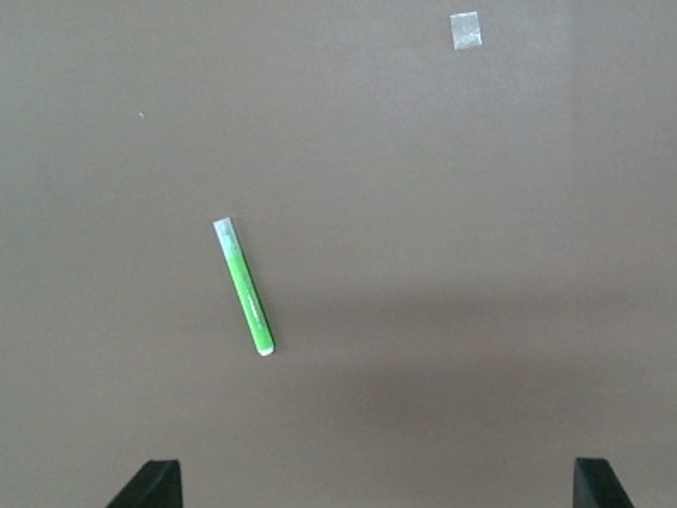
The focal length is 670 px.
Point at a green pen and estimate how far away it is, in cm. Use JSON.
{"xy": [243, 288], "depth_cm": 59.7}
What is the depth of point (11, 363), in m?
0.634
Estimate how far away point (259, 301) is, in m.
0.608
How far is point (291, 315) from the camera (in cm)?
61.2
